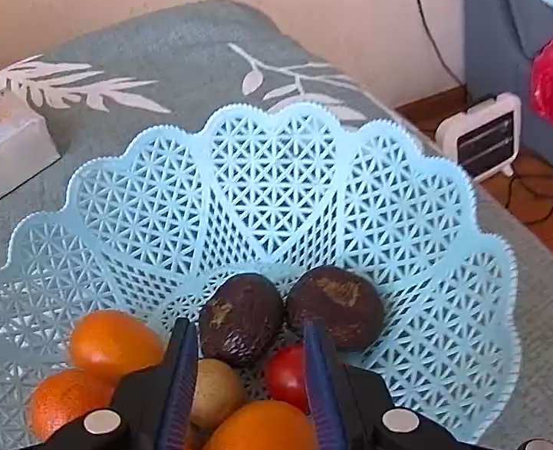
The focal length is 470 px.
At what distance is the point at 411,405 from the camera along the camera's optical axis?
0.505 ft

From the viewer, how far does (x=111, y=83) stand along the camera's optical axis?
1.387ft

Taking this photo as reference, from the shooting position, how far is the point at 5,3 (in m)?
0.886

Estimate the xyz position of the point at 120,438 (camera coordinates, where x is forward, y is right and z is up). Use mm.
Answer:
(72, -26, -37)

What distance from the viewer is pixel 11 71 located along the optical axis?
17.86 inches

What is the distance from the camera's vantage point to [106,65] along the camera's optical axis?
0.444 meters

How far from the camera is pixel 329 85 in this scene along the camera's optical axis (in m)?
0.347

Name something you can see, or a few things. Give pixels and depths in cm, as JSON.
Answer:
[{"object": "red tomato", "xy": [288, 377], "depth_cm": 16.4}, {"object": "light blue lattice basket", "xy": [291, 171], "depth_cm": 23.2}, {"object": "small heater", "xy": [479, 135], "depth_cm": 118.3}, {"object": "kiwi", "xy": [218, 390], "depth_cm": 16.1}]

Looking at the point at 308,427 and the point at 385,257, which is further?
the point at 385,257

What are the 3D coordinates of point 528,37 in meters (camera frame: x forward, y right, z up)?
(1.156, 0.740, 0.536)

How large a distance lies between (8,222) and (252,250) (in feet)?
0.613

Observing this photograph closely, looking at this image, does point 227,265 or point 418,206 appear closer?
point 418,206

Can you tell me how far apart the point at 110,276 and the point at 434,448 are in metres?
0.191

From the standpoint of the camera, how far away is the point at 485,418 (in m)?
0.113

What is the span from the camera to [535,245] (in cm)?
20.9

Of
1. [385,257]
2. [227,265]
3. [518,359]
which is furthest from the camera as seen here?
[227,265]

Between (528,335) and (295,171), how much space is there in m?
0.133

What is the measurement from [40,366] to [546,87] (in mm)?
1358
